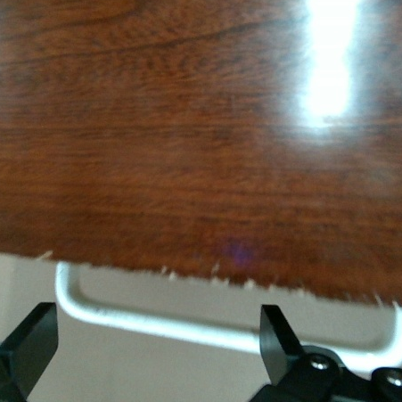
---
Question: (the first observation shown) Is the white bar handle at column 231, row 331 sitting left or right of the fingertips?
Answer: right

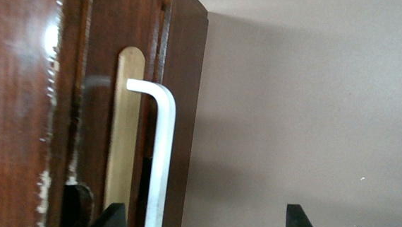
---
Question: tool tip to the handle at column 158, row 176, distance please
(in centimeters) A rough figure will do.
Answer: ~4 centimeters

